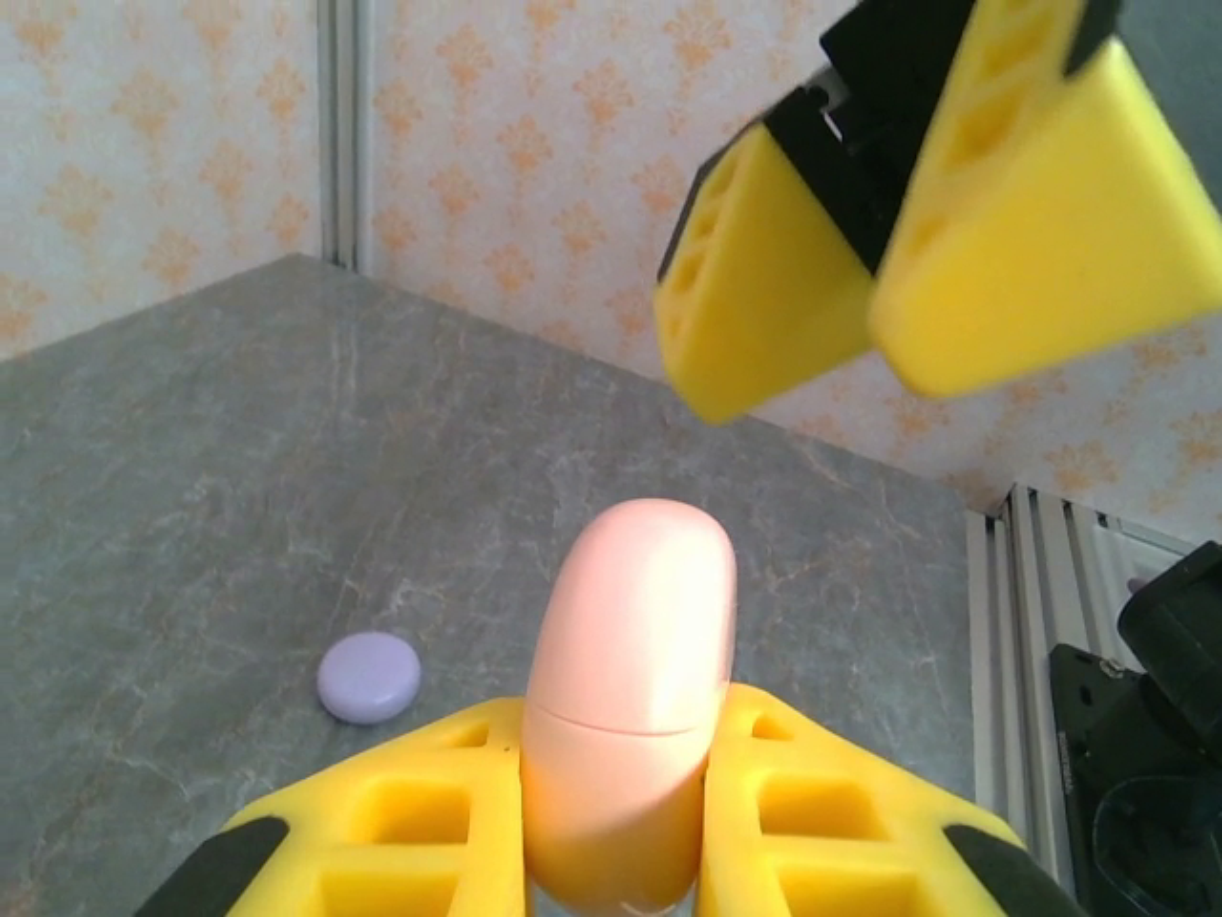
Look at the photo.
Width across the closed lilac case at column 369, row 677, please. I need it in mm. 50 millimeters
Compute the depth of the closed lilac case at column 369, row 677 in camera coordinates. I need it in mm. 362 millimeters
